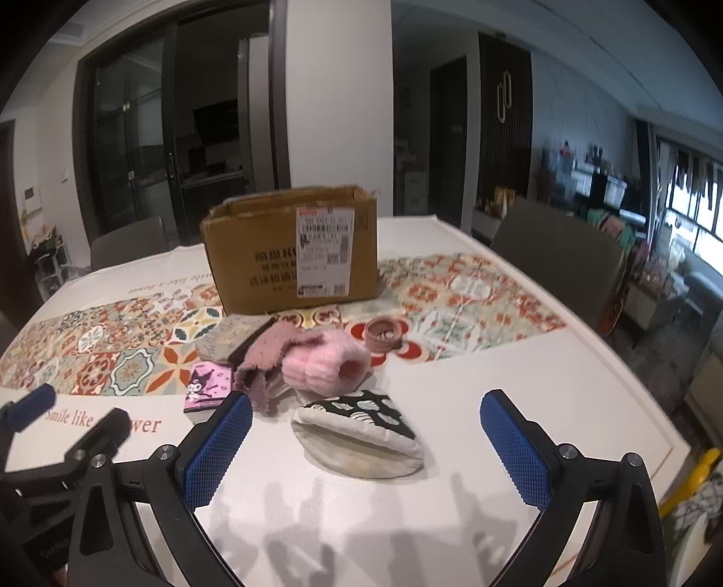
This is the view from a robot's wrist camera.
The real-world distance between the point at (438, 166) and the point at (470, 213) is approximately 38 in.
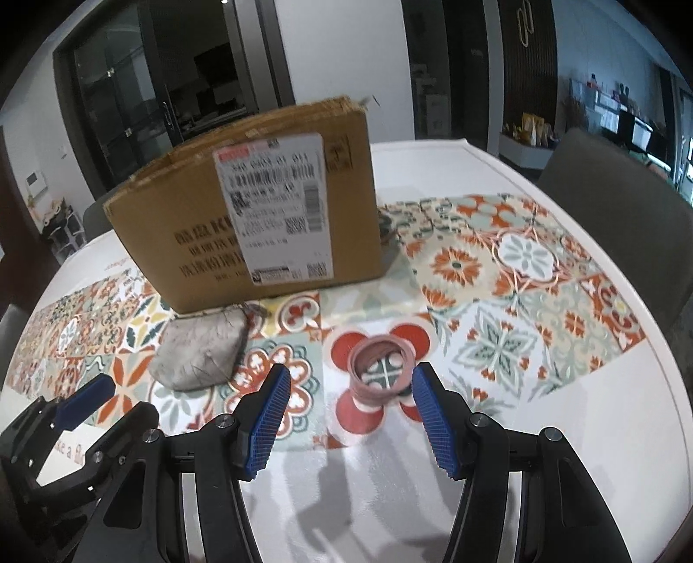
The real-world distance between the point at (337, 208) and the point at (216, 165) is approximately 4 in.
